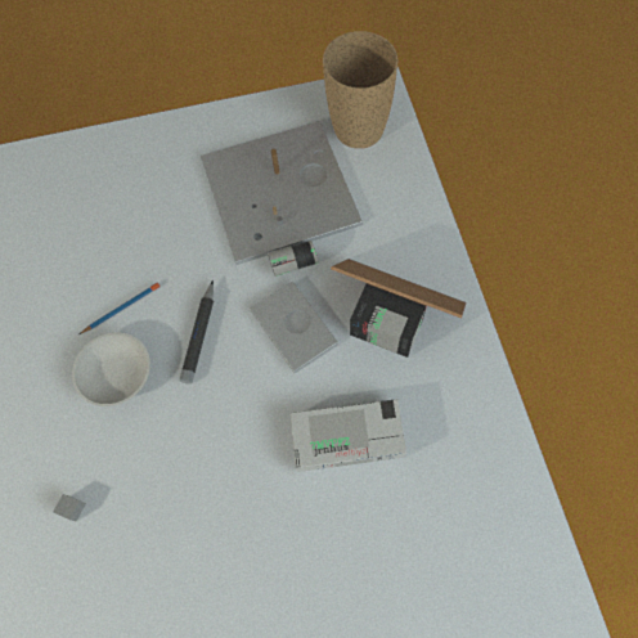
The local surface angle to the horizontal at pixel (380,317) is 0 deg.
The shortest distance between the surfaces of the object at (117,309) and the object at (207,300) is 6.1 centimeters.
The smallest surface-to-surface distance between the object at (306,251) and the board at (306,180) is 0.9 centimeters.
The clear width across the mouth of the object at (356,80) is 9.5 centimeters.
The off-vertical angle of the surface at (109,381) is 90 deg.
